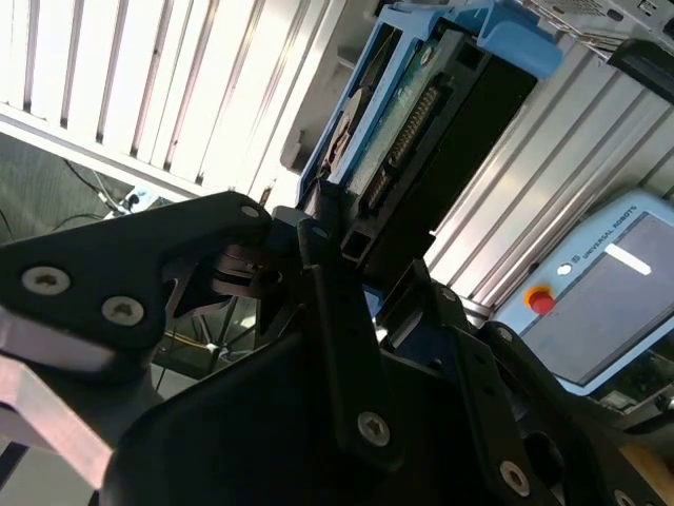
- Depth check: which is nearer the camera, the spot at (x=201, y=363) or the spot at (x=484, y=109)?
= spot at (x=484, y=109)
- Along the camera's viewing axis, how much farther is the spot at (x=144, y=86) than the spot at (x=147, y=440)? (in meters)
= 0.393
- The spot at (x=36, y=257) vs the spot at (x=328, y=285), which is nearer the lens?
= spot at (x=36, y=257)
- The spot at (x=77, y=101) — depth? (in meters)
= 0.458
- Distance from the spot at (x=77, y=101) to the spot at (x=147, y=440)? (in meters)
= 0.515
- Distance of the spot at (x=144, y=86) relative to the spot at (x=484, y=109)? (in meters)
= 0.444
